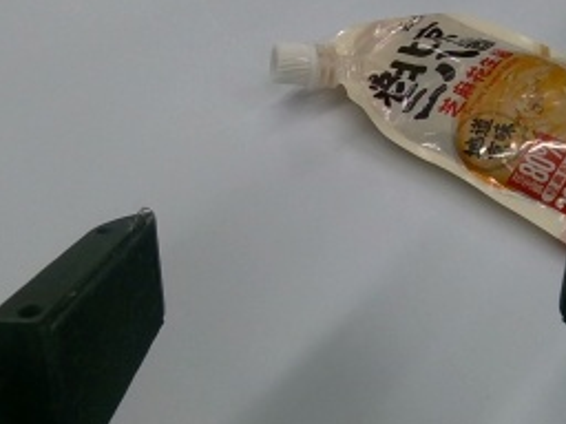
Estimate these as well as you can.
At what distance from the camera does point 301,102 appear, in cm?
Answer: 22 centimeters
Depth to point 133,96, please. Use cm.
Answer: 24 centimeters
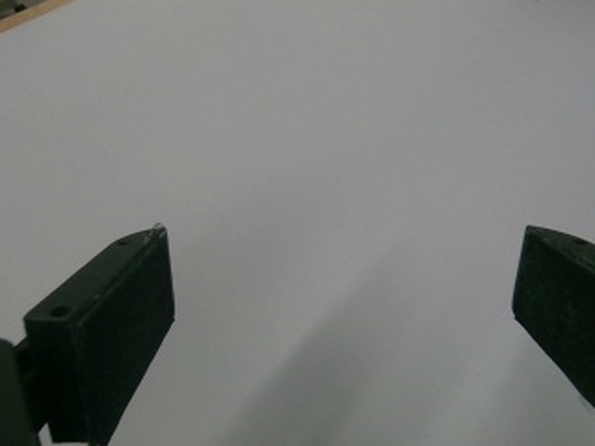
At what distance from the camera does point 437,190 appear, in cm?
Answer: 19 centimeters
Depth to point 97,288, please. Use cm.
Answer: 7 centimeters
